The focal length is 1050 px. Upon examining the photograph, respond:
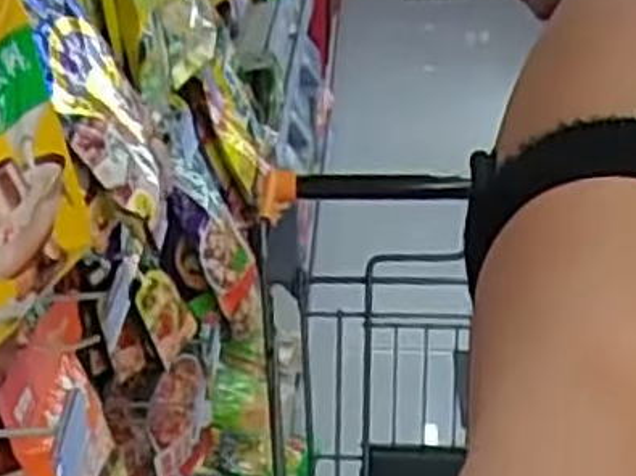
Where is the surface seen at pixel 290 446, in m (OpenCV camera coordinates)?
(-0.050, 0.374, 1.856)

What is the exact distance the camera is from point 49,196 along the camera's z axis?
2.348 feet

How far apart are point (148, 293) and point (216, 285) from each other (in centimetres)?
19.4

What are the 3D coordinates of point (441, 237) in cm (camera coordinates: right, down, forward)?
(12.8, 0.0, 111.0)

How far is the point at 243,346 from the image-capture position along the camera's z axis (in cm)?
205.6

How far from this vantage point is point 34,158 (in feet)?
2.29

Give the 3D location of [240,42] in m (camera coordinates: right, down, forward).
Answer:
(-0.137, -0.338, 1.843)

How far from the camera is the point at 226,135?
1641 millimetres

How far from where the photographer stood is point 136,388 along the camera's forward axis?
153.1 centimetres

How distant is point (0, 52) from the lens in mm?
658

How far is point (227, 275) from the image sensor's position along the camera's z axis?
1.47m

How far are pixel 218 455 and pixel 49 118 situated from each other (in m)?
1.18

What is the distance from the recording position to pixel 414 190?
1.10 metres

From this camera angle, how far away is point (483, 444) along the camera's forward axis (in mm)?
185
